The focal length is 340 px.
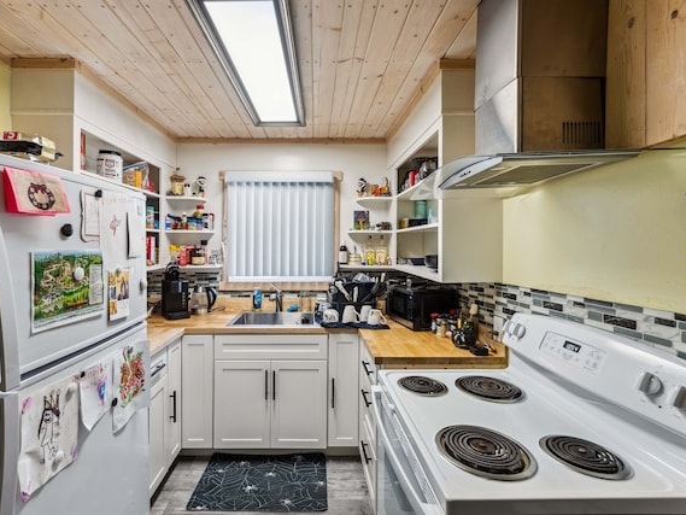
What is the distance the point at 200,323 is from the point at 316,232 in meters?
1.24

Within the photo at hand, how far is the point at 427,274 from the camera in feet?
6.70

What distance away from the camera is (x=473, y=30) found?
5.18 feet

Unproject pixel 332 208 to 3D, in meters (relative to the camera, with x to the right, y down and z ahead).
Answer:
(-0.11, -0.44, 3.02)

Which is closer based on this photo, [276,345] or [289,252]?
[276,345]

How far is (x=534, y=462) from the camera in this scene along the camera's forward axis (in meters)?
0.87

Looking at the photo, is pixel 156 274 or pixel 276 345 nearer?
pixel 276 345

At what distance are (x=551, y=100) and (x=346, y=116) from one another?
1.56 m

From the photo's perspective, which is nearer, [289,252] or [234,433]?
[234,433]

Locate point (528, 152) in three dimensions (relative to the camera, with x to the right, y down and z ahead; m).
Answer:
(0.59, -0.34, 1.11)

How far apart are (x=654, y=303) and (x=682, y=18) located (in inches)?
29.7

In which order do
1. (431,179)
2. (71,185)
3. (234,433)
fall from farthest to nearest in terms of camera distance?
(234,433) → (431,179) → (71,185)

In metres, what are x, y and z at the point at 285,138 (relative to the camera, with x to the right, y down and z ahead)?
(-0.52, -1.05, 2.94)

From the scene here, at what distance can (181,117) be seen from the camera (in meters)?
2.48

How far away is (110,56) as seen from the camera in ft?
5.48

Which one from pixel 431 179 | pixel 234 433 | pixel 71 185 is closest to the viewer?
pixel 71 185

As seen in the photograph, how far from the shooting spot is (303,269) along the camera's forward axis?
3.01m

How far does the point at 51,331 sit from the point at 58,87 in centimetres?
155

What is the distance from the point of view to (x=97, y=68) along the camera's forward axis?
1.78 meters

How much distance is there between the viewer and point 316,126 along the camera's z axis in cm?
267

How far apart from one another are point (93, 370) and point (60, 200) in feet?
1.70

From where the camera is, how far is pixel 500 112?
1.29 metres

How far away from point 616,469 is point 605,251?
714 mm
